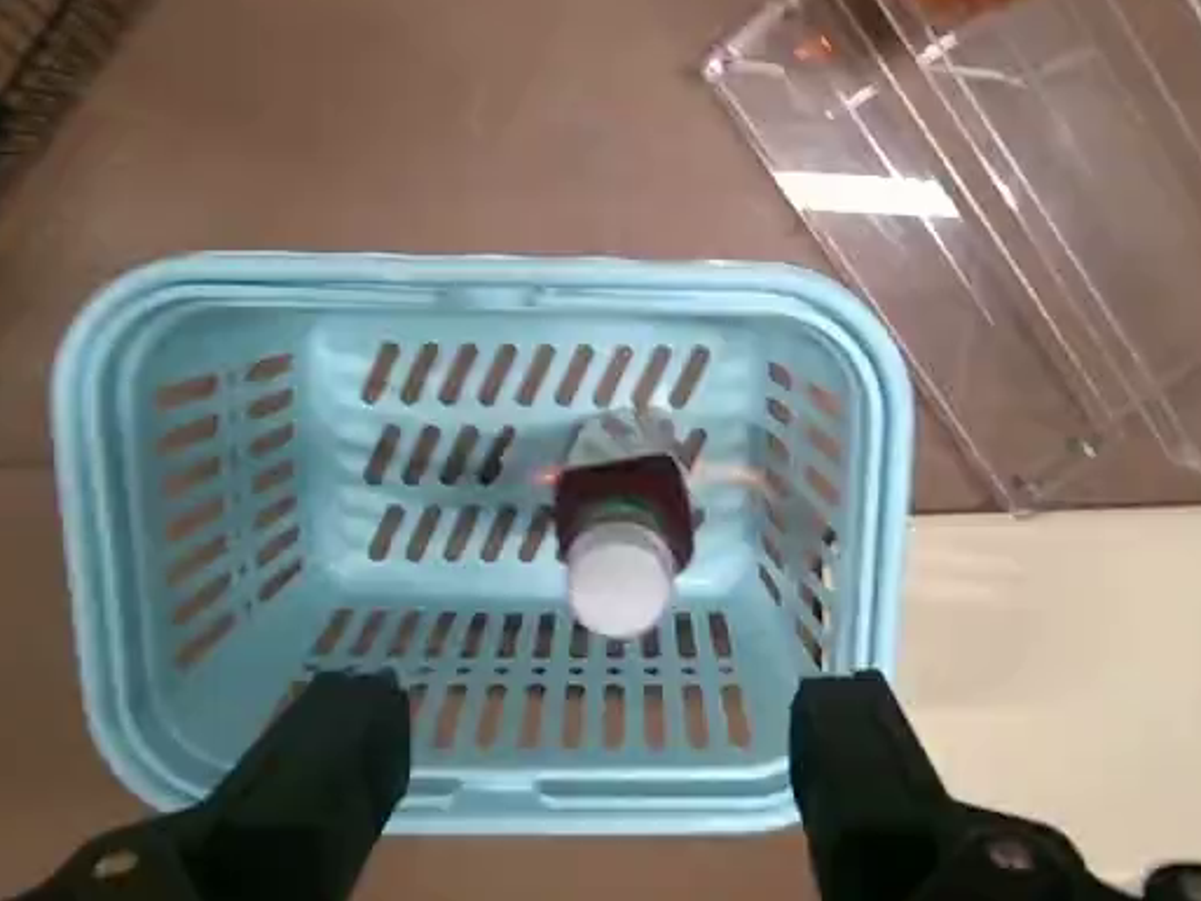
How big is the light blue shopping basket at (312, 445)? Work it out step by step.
Real size ≈ 31.9 cm
Edges: (65, 537), (901, 553)
Size in the image = sqrt((901 - 65)^2 + (553 - 537)^2) = 836 px
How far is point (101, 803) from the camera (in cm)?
55.7
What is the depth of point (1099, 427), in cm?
53.2
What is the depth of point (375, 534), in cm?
52.7
